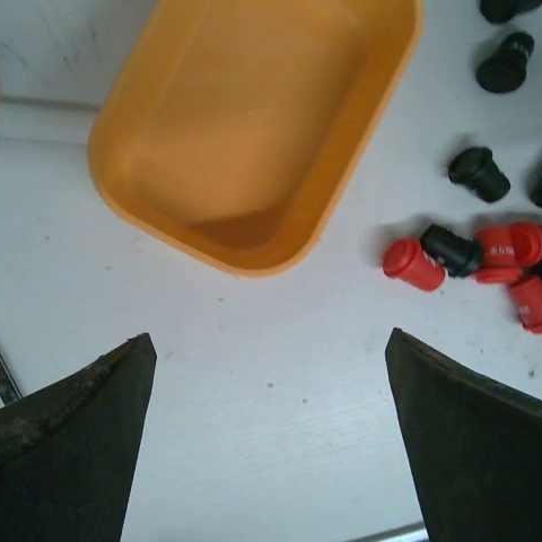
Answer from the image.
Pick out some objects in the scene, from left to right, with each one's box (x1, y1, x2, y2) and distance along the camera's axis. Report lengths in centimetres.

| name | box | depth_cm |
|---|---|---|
| orange plastic tray | [88, 0, 422, 277] | 35.0 |
| red plastic cap | [383, 238, 446, 291] | 33.9 |
| black plastic cap | [420, 225, 483, 278] | 34.6 |
| black plastic cap | [448, 148, 510, 203] | 34.3 |
| red plastic cap | [474, 266, 523, 285] | 34.9 |
| black plastic cap | [475, 33, 534, 94] | 34.5 |
| red plastic cap | [475, 227, 517, 269] | 35.3 |

